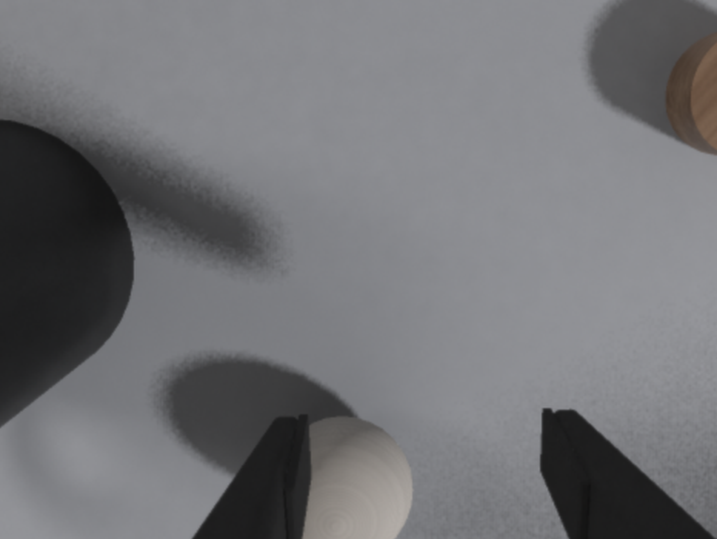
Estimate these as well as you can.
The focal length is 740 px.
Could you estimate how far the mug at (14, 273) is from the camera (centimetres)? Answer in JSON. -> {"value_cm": 16.6}
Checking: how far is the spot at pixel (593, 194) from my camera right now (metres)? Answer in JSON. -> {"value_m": 0.223}
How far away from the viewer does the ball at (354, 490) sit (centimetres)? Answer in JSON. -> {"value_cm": 20.4}
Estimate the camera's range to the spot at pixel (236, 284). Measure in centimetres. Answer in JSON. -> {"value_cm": 23.6}
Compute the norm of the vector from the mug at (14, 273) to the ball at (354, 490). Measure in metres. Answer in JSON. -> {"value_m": 0.104}
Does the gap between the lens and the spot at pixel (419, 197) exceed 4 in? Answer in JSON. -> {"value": true}
